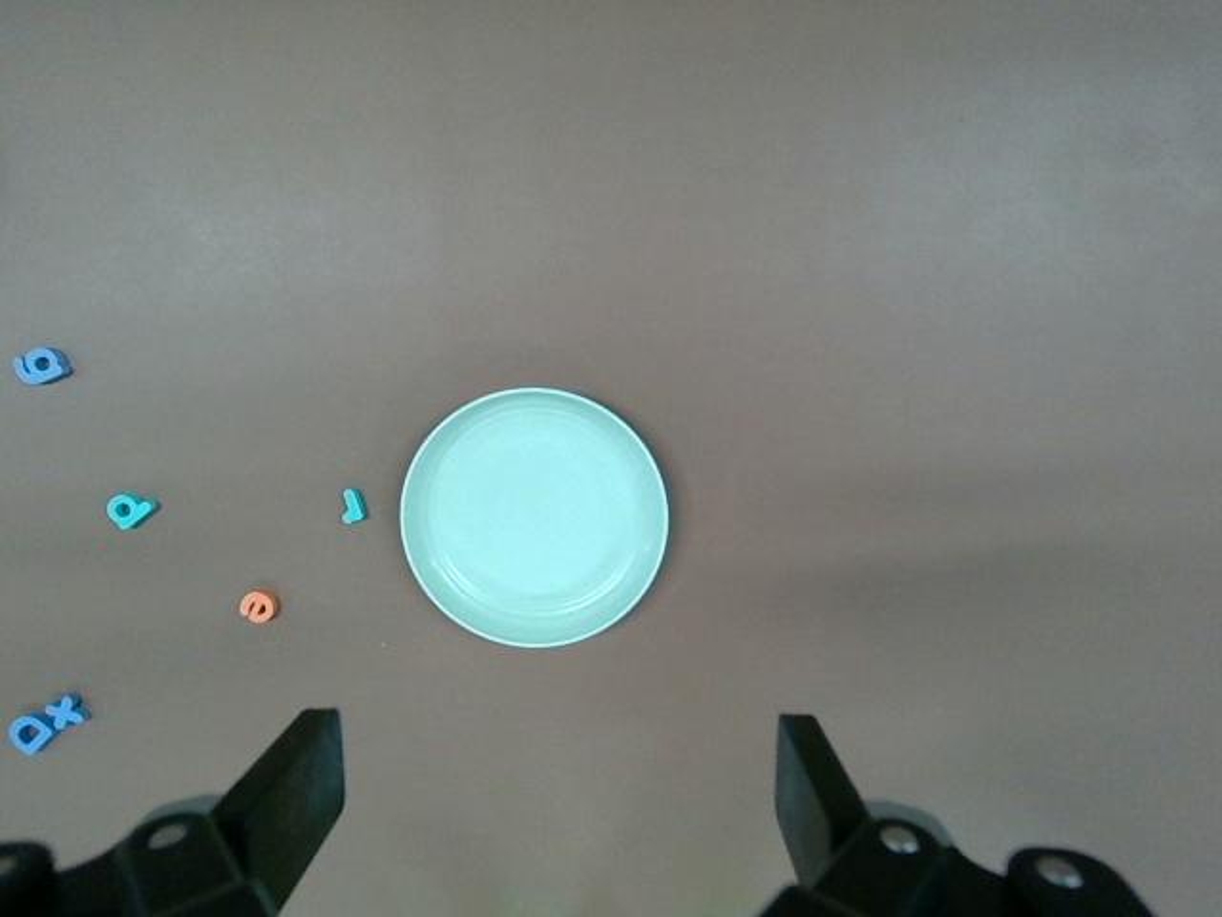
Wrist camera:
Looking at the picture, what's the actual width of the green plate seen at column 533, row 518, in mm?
Approximately 200 mm

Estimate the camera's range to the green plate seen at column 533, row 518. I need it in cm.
Approximately 57 cm

